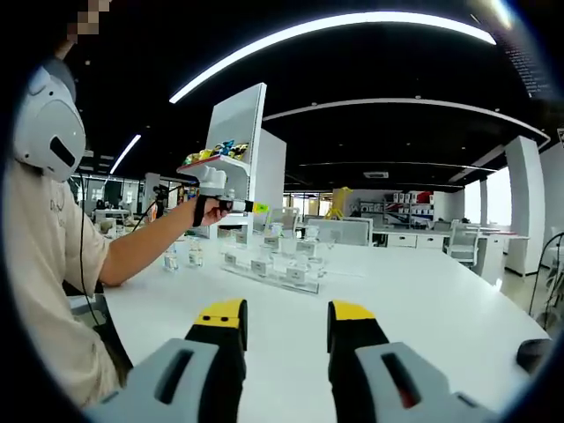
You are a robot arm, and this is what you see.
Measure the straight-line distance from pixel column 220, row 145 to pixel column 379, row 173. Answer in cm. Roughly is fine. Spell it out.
four hundred seventy-eight centimetres
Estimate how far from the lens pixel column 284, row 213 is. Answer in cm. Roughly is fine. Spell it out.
two hundred thirty-four centimetres
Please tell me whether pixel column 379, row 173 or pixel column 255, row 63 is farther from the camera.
pixel column 379, row 173
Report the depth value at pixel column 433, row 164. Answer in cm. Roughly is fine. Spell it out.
three hundred eighty-nine centimetres
